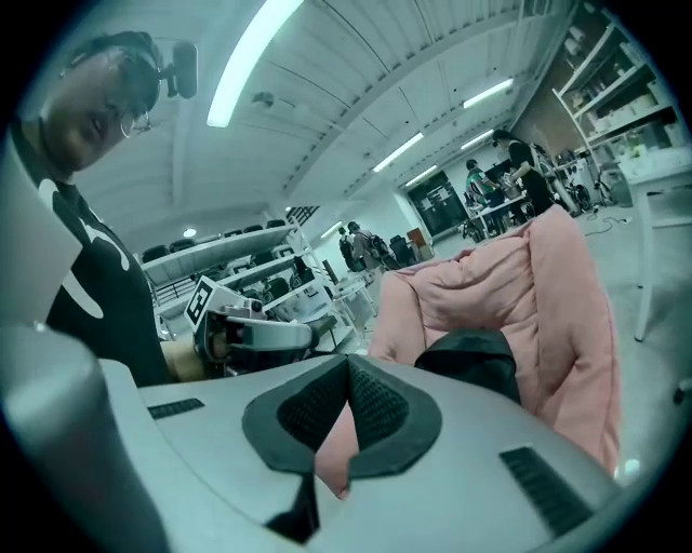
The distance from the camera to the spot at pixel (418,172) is 175.9 inches.
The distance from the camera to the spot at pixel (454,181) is 172.2 inches.
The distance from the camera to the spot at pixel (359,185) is 160.2 inches.
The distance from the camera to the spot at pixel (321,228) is 196.7 inches.
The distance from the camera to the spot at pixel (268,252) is 83.0 inches.
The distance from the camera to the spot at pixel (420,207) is 201.7 inches.
